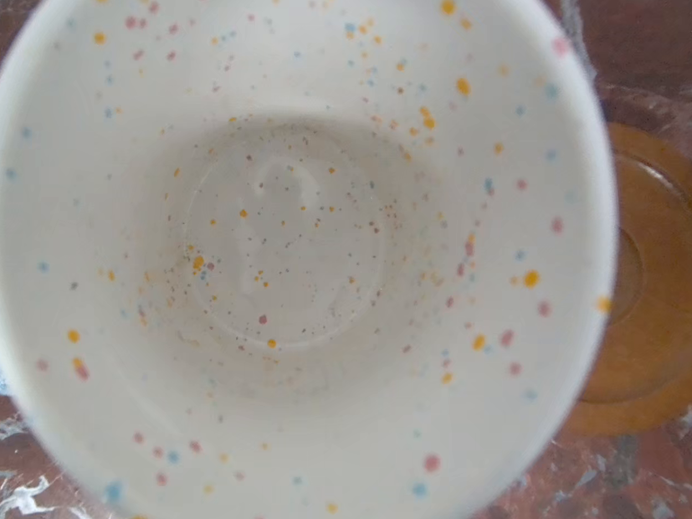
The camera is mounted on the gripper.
[request] Find the depth of the spot at 645,358. Answer in mm. Just the number.
[reply] 166
[request] Can you see whether the spot at 601,478 or the spot at 318,503 is farther from the camera?
[reply] spot at 601,478
[request] What's the length of the vector from the spot at 318,503 to the spot at 601,478 in mm? Just the number.
[reply] 160
[request] In this picture, how far from the camera is the spot at 328,186 in mm? Just the number.
[reply] 134
[request] How far does the camera sit from the spot at 681,158 in mm? Just the number.
[reply] 169
[request] The spot at 566,107 — depth in mm? Just the number.
[reply] 58
[request] In the actual world, the spot at 355,294 is how far from the spot at 681,158 in mm? Just the number.
[reply] 136
[request] Depth estimate for the spot at 355,294, please. Answer in mm. Just the number.
[reply] 137
